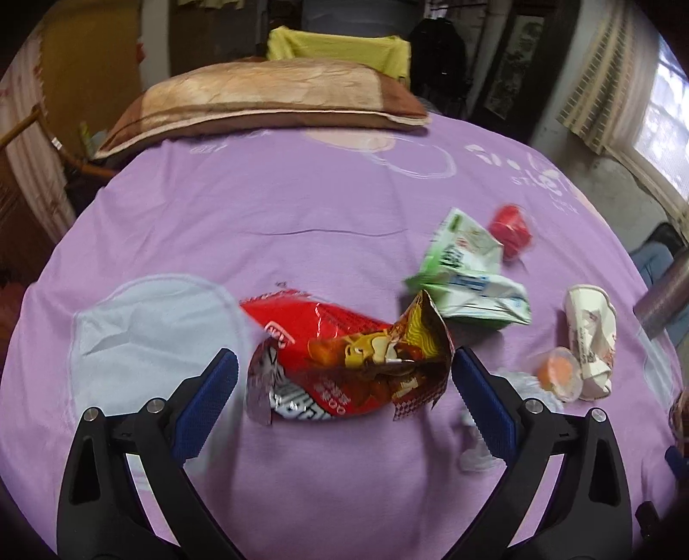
**Question:** Between the red snack wrapper @ (345, 366) and the brown pillow @ (267, 97), how far is it? Give it in inches. Round it.
**Answer:** distance from the brown pillow @ (267, 97) to the red snack wrapper @ (345, 366) is roughly 16 inches

**Question:** Depth order question: does the small red cup @ (510, 231) come after the brown pillow @ (267, 97) going away from the camera? Write 1 for yes and 0 for no.
**Answer:** 0

**Question:** The red snack wrapper @ (345, 366) — depth? Give it in inches. Round it.
**Answer:** The red snack wrapper @ (345, 366) is at a depth of 4 inches.

**Question:** What's the distance between pixel (488, 160) and the small red cup @ (510, 231)? Give it in inches. Round it.
**Answer:** distance from pixel (488, 160) to the small red cup @ (510, 231) is roughly 12 inches

**Question:** Taking 20 inches as the threshold, is pixel (226, 94) beyond it from the camera? Write 1 for yes and 0 for no.
**Answer:** 0

**Question:** Depth-wise, pixel (302, 492) or pixel (253, 104): which comes first?
**Answer:** Comparing pixel (302, 492) with pixel (253, 104), the nearer to the camera is pixel (302, 492).

